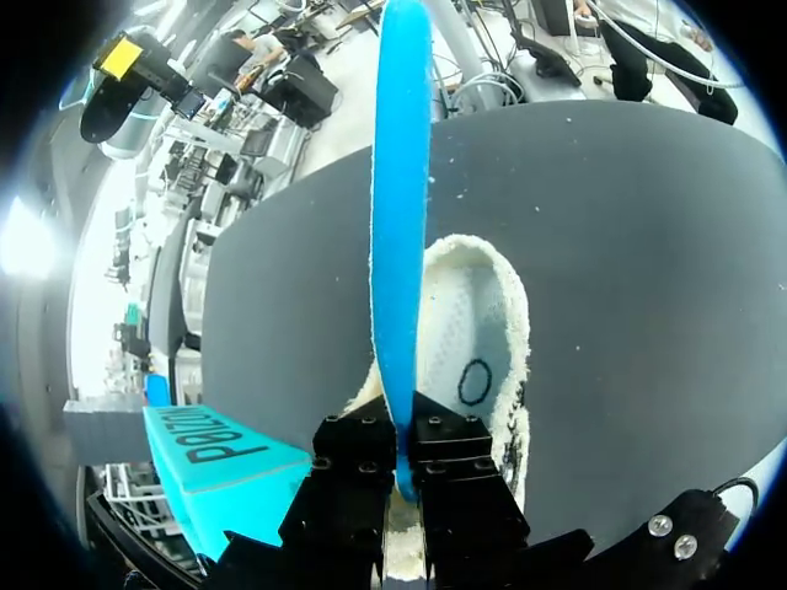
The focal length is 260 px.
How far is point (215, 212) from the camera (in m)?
2.26
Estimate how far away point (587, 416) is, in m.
0.13
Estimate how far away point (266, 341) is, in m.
0.30
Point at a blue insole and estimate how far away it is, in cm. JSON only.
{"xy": [401, 183], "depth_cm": 5.6}
